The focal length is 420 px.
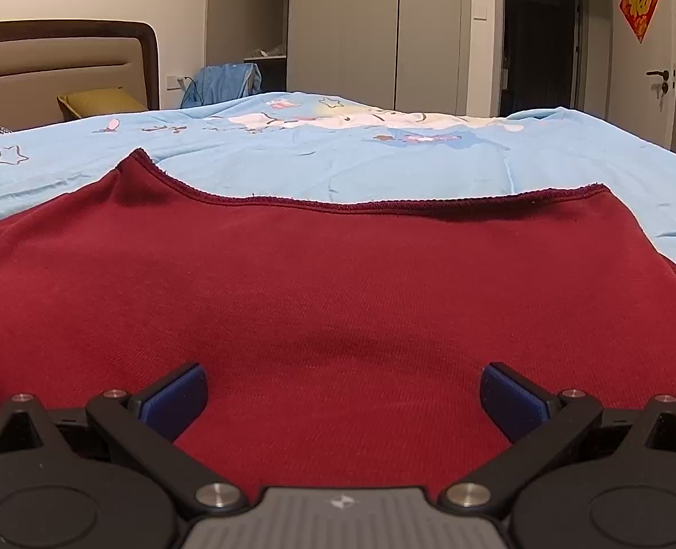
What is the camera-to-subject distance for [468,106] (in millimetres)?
2604

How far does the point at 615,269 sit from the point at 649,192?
0.38 m

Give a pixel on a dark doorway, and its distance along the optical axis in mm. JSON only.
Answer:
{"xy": [541, 43], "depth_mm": 3332}

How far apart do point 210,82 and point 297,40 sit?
2.387 ft

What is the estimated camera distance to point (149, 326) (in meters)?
0.16

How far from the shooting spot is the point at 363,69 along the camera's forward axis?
2712 millimetres

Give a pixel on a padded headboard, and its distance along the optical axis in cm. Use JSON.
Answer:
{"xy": [18, 66], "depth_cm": 125.2}

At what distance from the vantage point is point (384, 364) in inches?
5.78

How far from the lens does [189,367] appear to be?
0.12 metres

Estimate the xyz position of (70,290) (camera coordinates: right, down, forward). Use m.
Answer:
(-0.135, 0.009, 0.185)

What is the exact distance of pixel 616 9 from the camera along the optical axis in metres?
1.89

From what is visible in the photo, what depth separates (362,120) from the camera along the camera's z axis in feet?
3.88

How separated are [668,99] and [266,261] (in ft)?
7.42

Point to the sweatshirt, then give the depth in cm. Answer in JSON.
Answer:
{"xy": [340, 307], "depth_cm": 17.2}

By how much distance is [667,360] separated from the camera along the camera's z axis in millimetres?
114

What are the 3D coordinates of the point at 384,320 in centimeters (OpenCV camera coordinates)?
(1.8, 1.8, 16.6)

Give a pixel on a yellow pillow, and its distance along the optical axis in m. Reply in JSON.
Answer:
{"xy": [101, 103], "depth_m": 1.593}

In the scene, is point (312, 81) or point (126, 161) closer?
point (126, 161)

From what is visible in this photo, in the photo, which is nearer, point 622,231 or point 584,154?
point 622,231

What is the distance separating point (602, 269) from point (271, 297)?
6.07 inches

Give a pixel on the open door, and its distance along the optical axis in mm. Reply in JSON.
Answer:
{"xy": [650, 100], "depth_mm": 1664}

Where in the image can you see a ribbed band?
(397,204)

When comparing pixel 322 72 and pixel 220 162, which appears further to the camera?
pixel 322 72
